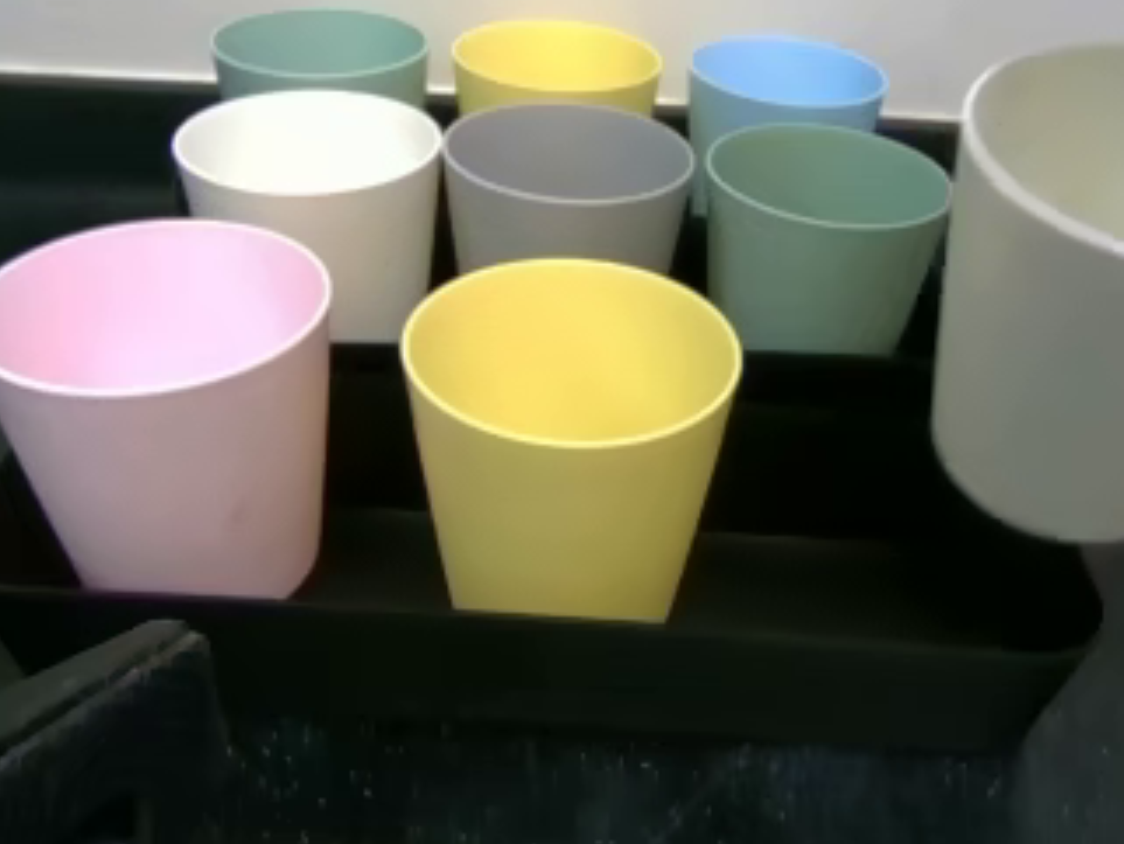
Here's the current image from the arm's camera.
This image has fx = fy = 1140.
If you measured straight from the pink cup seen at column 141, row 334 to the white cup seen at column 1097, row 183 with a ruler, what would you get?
Approximately 24.1 centimeters
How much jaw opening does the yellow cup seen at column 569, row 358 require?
Approximately 6.8 centimeters
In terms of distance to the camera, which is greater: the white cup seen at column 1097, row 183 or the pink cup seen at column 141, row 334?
The pink cup
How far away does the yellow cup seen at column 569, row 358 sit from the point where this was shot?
Approximately 30.7 centimeters
